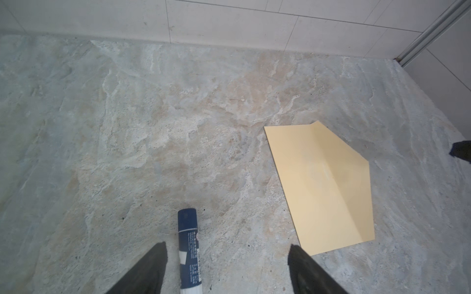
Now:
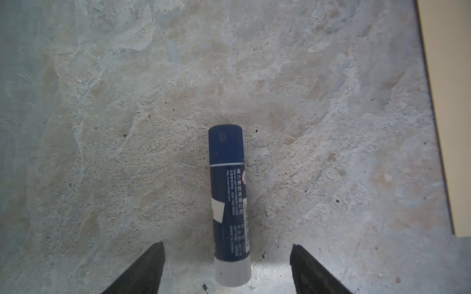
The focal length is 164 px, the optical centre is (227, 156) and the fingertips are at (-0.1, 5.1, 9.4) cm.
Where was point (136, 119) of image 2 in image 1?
[132, 207]
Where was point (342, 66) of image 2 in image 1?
[244, 175]
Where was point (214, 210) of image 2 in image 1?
[180, 258]
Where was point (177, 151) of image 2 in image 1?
[157, 225]
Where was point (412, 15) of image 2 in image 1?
[269, 153]
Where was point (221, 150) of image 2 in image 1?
[184, 223]
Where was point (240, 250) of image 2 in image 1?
[195, 279]
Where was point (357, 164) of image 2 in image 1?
[256, 224]
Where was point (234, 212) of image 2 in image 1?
[192, 257]
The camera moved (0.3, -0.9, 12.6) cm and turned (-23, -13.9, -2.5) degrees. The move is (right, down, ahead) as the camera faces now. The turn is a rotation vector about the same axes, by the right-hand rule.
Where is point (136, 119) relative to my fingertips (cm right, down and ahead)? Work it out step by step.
Match in image 1: (132, 207)
Lens distortion: small
Corrected for the turn = (132, 207) rotated by (23, 13.9, 2.5) degrees = (181, 135)
Parallax in x = 181 - 136 = 45 px
Pixels from centre = 181 - 227 = -46 px
Depth = (focal length * move right - pixels from centre * move ahead) / parallax = (164 * 0.3 - (-46) * 12.6) / 45 = (49.2 - (-579.6)) / 45 = 628.8 / 45 = 14.0 cm
Right of the camera ≈ -7.8 cm
Down from the camera ≈ -2.9 cm
From the fingertips = (right, down, depth) - fingertips = (-7.8, -2.9, 14.0) - (-0.1, 5.1, 9.4) = (-7.7, -8.0, 4.6) cm
Would closing now pinch that exact spot? no
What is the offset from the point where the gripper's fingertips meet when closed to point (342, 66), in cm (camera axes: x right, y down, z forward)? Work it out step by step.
Match in image 1: (244, 175)
Lens distortion: small
Corrected for the turn = (244, 175) rotated by (23, 13.9, 2.5) degrees = (289, 108)
Parallax in x = 289 - 342 = -53 px
Pixels from centre = 289 - 227 = 62 px
Depth = (focal length * move right - pixels from centre * move ahead) / parallax = (164 * 0.3 - 62 * 12.6) / (-53) = (49.2 - 781.2) / (-53) = -732 / (-53) = 13.8 cm
Right of the camera ≈ 9.7 cm
Down from the camera ≈ -7.1 cm
From the fingertips = (right, down, depth) - fingertips = (9.7, -7.1, 13.8) - (-0.1, 5.1, 9.4) = (9.8, -12.2, 4.4) cm
Would closing now pinch that exact spot? no
